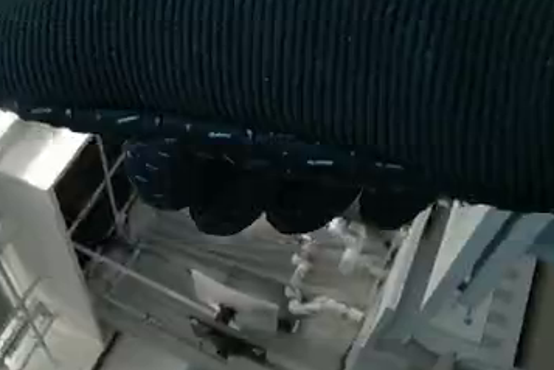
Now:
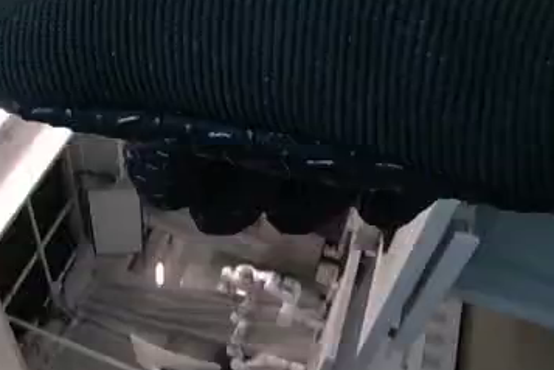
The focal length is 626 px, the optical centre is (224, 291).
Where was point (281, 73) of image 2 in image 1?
on the gripper
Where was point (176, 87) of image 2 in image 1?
on the gripper
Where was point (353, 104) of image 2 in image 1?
on the gripper
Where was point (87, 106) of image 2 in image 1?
on the gripper
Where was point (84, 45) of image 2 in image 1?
on the gripper
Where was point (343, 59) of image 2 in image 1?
on the gripper
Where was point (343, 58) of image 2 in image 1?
on the gripper
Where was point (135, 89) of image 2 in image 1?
on the gripper
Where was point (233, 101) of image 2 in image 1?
on the gripper
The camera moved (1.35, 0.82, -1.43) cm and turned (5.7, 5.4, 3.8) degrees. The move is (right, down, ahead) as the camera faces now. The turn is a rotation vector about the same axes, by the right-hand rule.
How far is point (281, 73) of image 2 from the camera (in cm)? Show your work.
Match in image 1: it moves with the camera, so can't triangulate
Estimated depth ≈ 7.0 cm
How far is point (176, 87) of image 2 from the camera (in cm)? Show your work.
Match in image 1: it moves with the camera, so can't triangulate
Estimated depth ≈ 7.5 cm
